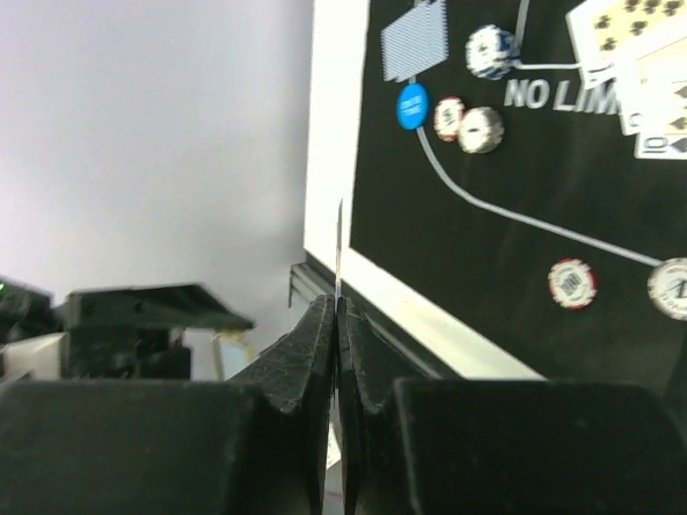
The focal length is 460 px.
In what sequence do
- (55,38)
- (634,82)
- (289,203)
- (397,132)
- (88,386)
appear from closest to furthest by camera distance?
1. (88,386)
2. (634,82)
3. (397,132)
4. (55,38)
5. (289,203)

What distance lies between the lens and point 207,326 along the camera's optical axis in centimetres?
33.5

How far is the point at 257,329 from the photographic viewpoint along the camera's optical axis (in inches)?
36.01

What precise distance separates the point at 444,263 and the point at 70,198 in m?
0.56

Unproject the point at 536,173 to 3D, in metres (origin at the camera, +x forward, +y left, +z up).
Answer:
(0.382, -0.163, 0.071)

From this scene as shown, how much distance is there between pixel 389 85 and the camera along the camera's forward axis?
55.6 centimetres

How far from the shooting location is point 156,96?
0.69m

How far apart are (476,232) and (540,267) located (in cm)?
8.0

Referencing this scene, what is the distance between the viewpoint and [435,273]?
519mm

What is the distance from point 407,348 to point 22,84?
0.63 m

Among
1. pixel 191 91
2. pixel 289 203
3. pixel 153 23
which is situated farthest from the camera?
pixel 289 203

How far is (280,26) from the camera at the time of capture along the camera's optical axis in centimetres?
74.4

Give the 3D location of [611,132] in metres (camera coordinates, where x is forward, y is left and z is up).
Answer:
(0.322, -0.192, 0.089)

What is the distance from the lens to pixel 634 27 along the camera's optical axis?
0.30 metres

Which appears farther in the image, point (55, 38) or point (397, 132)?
point (55, 38)

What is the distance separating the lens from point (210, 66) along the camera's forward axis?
28.14 inches

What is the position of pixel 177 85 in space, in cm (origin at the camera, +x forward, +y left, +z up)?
(70.2, 25.8, 26.8)

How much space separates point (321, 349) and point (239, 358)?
0.678ft

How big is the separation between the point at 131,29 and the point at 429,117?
46.4 centimetres

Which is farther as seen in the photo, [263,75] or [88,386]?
[263,75]

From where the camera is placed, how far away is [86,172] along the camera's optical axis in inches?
26.88

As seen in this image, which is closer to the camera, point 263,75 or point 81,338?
point 81,338

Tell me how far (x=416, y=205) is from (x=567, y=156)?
203 mm
